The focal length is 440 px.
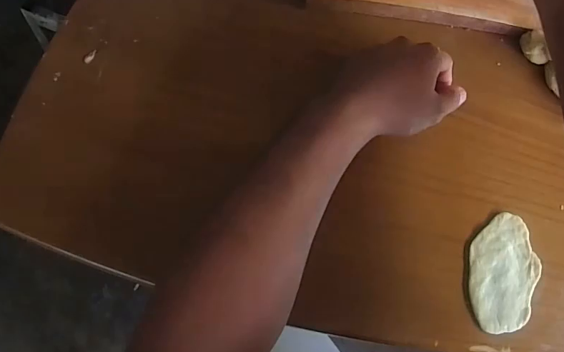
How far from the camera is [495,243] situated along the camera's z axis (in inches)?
14.87

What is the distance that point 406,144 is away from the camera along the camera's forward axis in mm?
416

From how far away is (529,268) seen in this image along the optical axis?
14.68 inches

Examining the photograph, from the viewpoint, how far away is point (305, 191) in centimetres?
29.9

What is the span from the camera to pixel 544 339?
0.355 m

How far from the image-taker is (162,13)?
0.421 m

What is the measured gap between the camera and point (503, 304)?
0.357 meters

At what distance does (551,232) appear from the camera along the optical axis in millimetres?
391

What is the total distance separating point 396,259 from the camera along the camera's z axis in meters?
0.376

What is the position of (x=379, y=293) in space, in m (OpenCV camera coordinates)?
(0.081, 0.102, 0.367)
